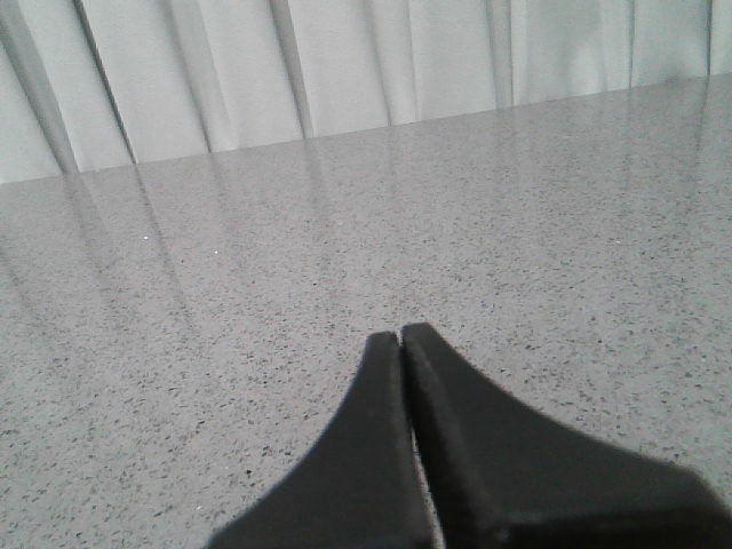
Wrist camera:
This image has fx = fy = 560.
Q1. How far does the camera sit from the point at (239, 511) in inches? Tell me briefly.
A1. Looks like 8.8 inches.

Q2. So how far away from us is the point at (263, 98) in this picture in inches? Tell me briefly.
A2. Roughly 27.5 inches.

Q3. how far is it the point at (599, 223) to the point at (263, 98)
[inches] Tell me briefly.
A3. approx 17.7 inches

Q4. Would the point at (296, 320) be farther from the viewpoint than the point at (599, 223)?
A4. nope

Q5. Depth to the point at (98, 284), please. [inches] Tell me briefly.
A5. Estimated at 17.1 inches.

